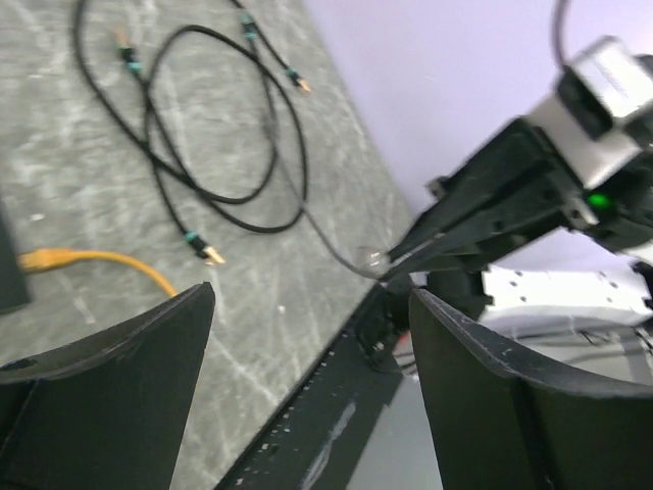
Q1. closer one? the surface at (x=411, y=265) / the surface at (x=438, y=369)
A1. surface at (x=438, y=369)

Q2. Which is the more faraway one, the surface at (x=634, y=151) or the surface at (x=501, y=38)?
A2. surface at (x=501, y=38)

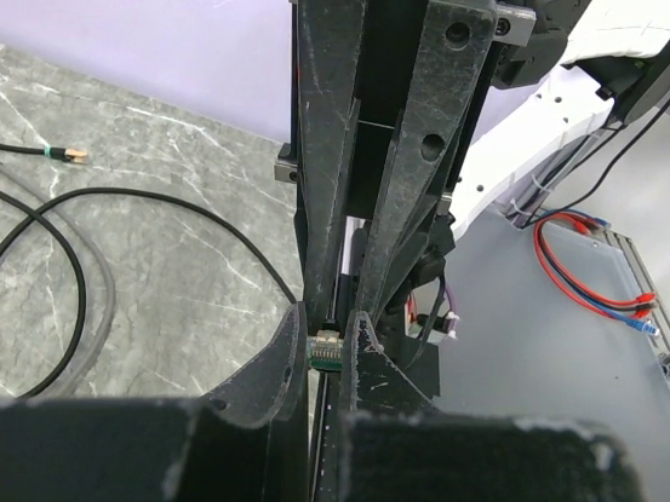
Q3. closer one? the surface at (x=665, y=446) / the surface at (x=284, y=358)
A3. surface at (x=284, y=358)

Q4. Which is the more faraway one, the surface at (x=99, y=182) or the surface at (x=219, y=358)?
A4. surface at (x=99, y=182)

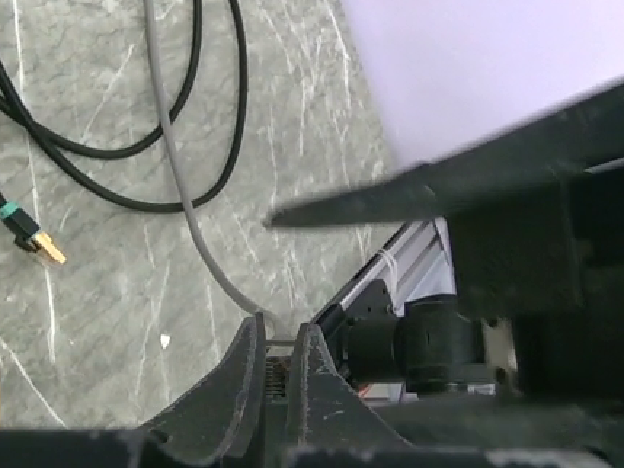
Q5. closer one? the surface at (x=466, y=454) / the surface at (x=266, y=67)
A5. surface at (x=466, y=454)

Q6. Which is the more faraway one, the surface at (x=473, y=380) or the surface at (x=108, y=301)?
A6. surface at (x=473, y=380)

